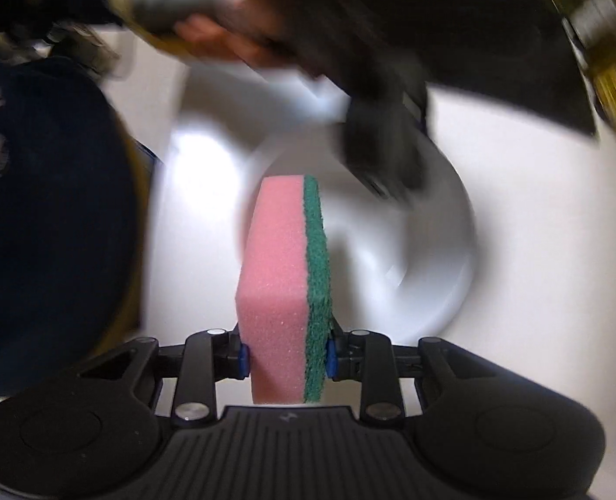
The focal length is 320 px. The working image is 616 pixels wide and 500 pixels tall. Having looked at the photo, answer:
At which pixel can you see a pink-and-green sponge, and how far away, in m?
[284, 272], 0.104 m

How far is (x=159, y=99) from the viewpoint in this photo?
113.3cm

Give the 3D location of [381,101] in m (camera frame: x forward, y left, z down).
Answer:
(0.122, -0.031, -0.061)

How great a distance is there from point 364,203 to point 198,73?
0.722 ft

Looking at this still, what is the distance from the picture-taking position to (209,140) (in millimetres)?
290

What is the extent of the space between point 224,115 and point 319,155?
0.369ft

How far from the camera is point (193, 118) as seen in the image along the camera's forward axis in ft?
0.957

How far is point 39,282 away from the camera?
0.664 ft

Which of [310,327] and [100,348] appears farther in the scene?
[100,348]

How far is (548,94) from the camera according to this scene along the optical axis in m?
0.291

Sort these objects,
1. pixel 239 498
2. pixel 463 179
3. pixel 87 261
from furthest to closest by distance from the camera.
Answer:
pixel 463 179 > pixel 87 261 > pixel 239 498

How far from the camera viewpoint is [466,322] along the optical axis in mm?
282

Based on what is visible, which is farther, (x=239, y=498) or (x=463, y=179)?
(x=463, y=179)

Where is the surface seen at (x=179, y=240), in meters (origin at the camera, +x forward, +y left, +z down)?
(0.285, 0.118, -0.008)

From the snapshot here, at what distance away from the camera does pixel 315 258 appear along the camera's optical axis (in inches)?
4.35

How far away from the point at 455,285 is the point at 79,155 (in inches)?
13.09

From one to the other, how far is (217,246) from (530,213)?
320mm

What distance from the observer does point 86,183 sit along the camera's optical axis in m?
0.242
